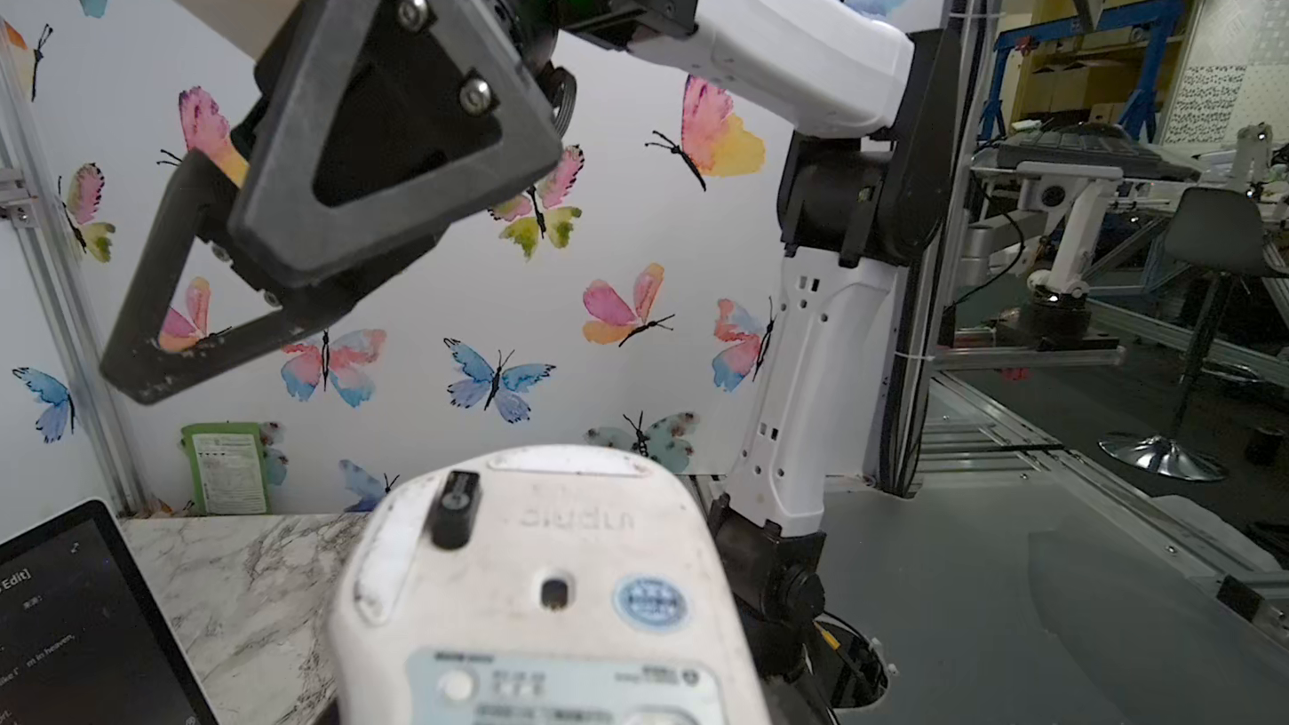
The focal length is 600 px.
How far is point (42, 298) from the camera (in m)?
0.70
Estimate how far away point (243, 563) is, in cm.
68.7
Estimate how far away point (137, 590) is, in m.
0.44
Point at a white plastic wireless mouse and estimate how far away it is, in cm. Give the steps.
Pixel: (555, 664)
Edges: (335, 672), (755, 672)
Size in the image = 755 - 335 = 420 px
Real size: about 5.2 cm
Distance from the camera = focal length * real size / size in the image = 600 * 5.2 / 420 = 7.4 cm
